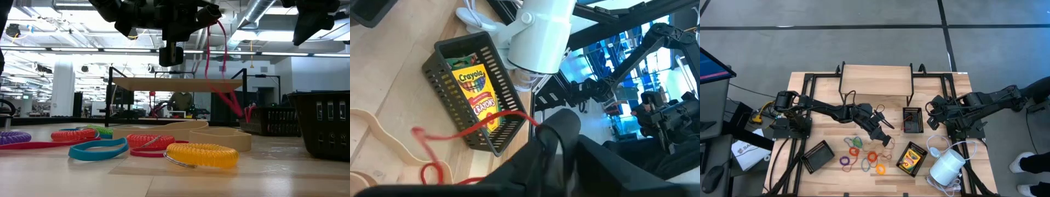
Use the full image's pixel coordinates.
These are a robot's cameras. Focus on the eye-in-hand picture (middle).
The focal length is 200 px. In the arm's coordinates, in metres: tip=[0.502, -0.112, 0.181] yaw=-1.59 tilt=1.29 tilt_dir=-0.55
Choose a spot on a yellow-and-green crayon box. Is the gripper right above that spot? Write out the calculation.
Yellow-and-green crayon box: pixel (477, 91)
Spot straight below the gripper: (380, 185)
Error right in the picture ≈ 0.049 m
Error up in the picture ≈ 0.134 m
Picture right, in the arm's axes = (cos(yaw), sin(yaw)) = (cos(-1.59), sin(-1.59)) = (-0.019, -1.000)
Picture up, in the arm's axes = (-sin(yaw), cos(yaw)) = (1.000, -0.019)
Move = error right × picture right + error up × picture up = 0.049 × (-0.019, -1.000) + 0.134 × (1.000, -0.019) = (0.133, -0.052) m
Goal = tip + move = (0.502, -0.112) + (0.133, -0.052) = (0.635, -0.164) m
Distance to move = √(0.133² + (-0.052)²) = 0.143 m
Lined up (within 0.02 m)? 0.143 ≥ 0.02, so no
